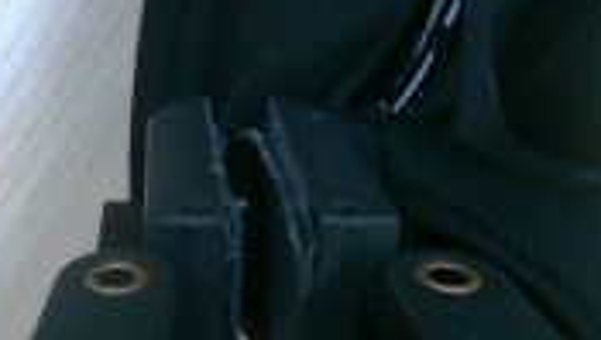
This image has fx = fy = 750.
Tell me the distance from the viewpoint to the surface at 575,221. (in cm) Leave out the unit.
12.4
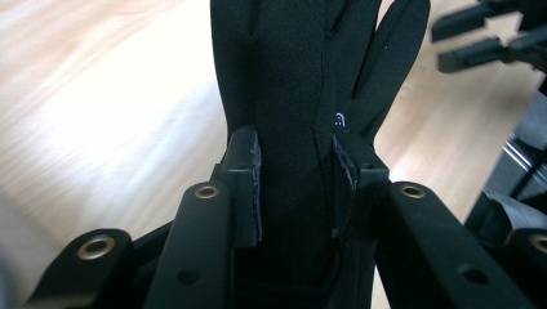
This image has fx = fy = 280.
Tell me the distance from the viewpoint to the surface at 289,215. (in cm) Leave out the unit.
9.0
